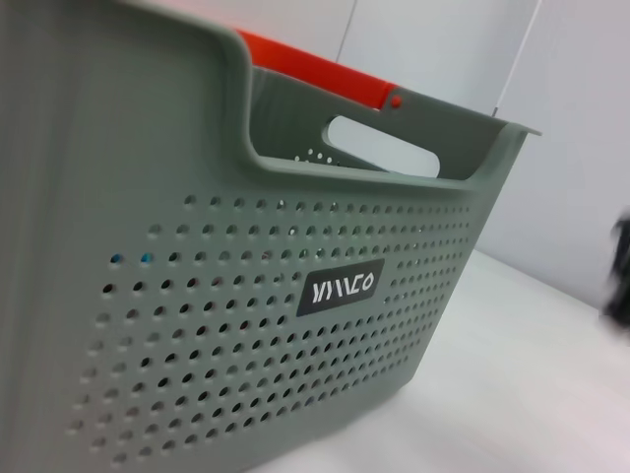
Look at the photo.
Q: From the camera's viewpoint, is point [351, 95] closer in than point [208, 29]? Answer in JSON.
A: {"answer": false}
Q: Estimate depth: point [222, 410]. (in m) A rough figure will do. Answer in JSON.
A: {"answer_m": 0.25}
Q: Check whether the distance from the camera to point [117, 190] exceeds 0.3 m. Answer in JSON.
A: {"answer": false}
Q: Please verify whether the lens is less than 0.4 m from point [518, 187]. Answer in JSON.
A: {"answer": false}
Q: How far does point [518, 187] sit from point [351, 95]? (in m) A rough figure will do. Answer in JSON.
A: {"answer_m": 0.47}
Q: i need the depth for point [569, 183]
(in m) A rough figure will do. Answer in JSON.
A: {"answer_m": 0.83}
